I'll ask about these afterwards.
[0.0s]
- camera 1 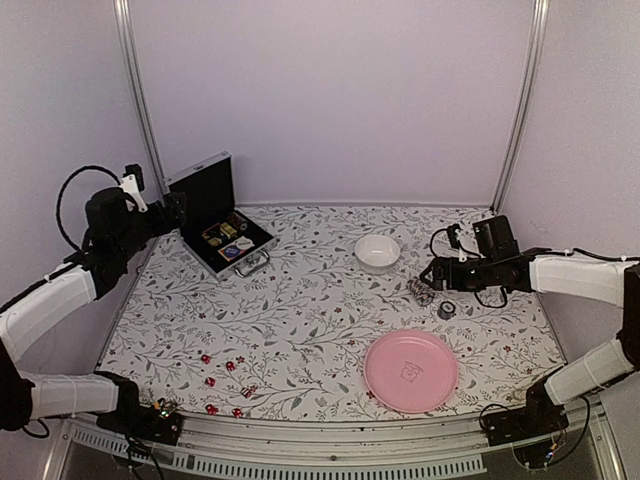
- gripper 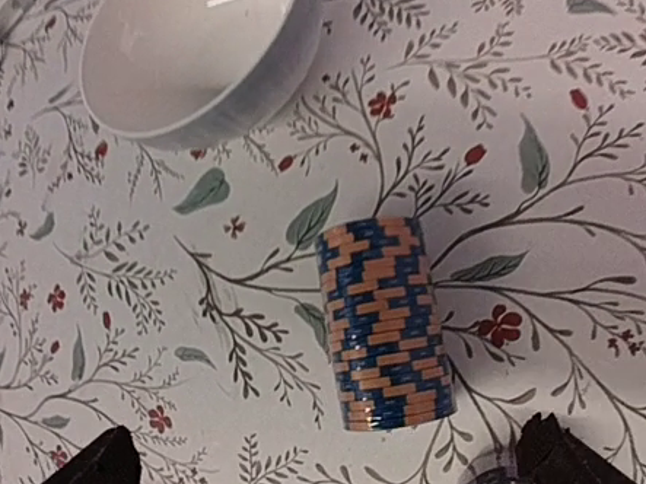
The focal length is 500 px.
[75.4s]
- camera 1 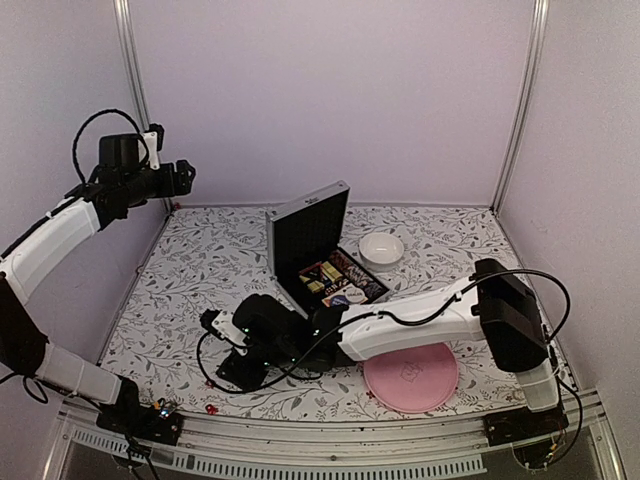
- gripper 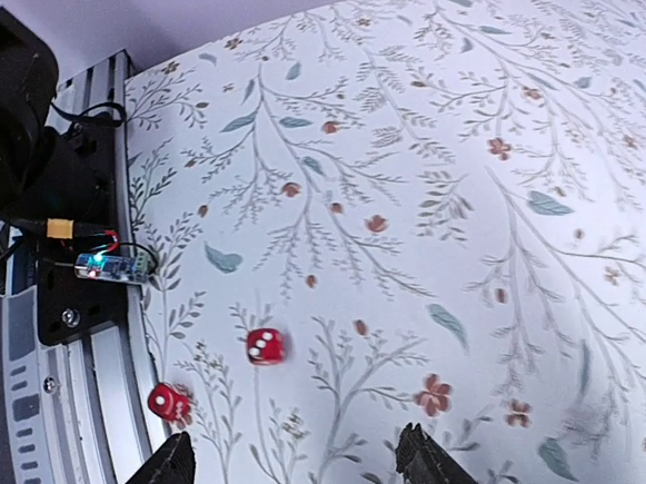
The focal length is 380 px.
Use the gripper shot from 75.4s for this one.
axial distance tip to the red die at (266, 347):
3.1 in
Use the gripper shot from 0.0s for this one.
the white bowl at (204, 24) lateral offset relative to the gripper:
Left 2.4 in
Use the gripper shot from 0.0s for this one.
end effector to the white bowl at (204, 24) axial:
7.7 in
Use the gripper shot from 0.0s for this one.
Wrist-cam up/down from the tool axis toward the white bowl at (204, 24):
Up
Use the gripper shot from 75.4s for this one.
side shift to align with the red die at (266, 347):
Left 0.5 in
